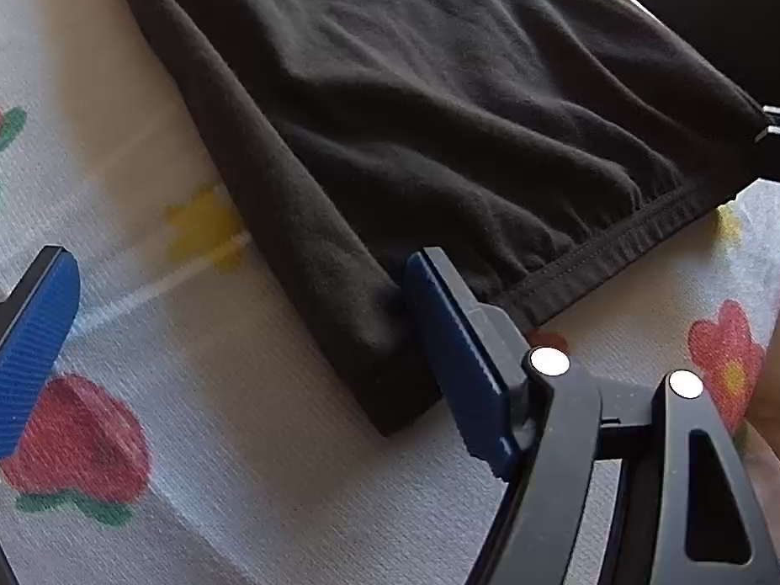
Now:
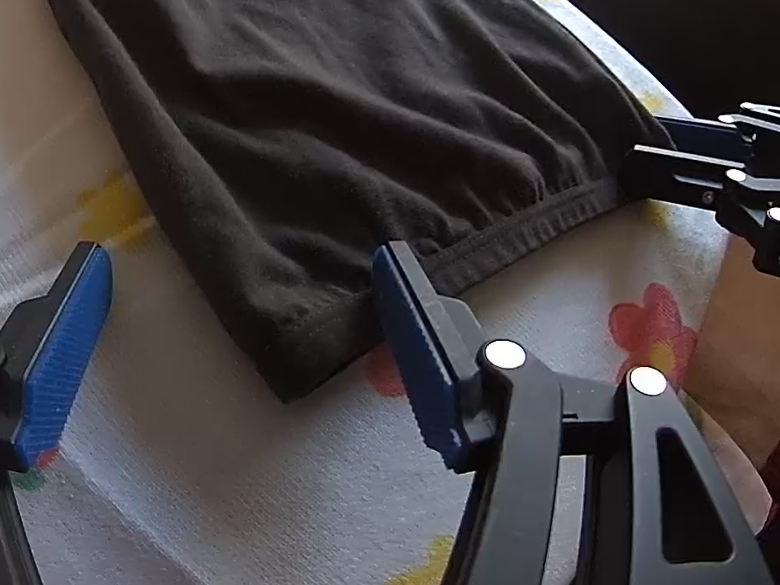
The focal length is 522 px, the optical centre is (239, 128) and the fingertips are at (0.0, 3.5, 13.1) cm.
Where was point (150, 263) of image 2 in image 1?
[242, 285]
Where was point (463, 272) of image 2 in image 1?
[568, 286]
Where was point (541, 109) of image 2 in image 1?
[633, 112]
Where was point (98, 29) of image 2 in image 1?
[187, 30]
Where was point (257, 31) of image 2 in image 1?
[347, 34]
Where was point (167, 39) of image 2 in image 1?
[259, 41]
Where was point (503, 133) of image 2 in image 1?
[597, 143]
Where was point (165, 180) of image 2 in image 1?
[273, 198]
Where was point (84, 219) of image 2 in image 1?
[172, 236]
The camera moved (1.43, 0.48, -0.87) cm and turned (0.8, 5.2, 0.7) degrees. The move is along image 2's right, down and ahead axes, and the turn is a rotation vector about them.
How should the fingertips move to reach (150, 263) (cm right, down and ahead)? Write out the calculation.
Match in image 1: (242, 285)
Lens distortion: too large to triangulate
Estimated depth ≈ 13.5 cm
Right of the camera = (x - centre x) · depth / focal length = (150 - 239) · 13.5 / 522 = -2.3 cm
Down from the camera = (y - centre y) · depth / focal length = (263 - 128) · 13.5 / 522 = 3.5 cm
From the fingertips = (right, down, depth) - fingertips = (-2.3, 3.5, 13.5) - (0.0, 3.5, 13.1) = (-2.3, 0.0, 0.4) cm
Between the fingers? maybe
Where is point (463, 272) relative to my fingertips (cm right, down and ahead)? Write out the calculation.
Match in image 1: (568, 286)
Lens distortion: too large to triangulate
Estimated depth ≈ 13.6 cm
Right of the camera ≈ 6.4 cm
Down from the camera ≈ 4.1 cm
From the fingertips = (right, down, depth) - fingertips = (6.4, 4.1, 13.6) - (0.0, 3.5, 13.1) = (6.4, 0.6, 0.5) cm
Between the fingers? no
